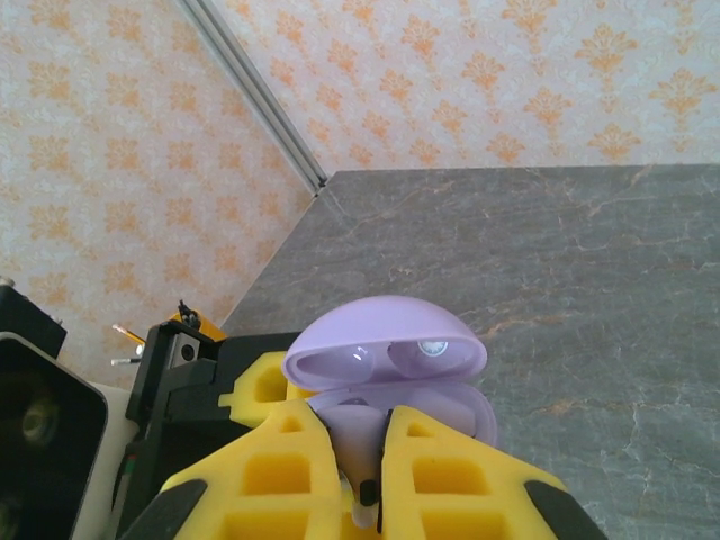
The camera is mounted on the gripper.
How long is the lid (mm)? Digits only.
41

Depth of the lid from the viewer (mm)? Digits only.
97

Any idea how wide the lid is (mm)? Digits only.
21

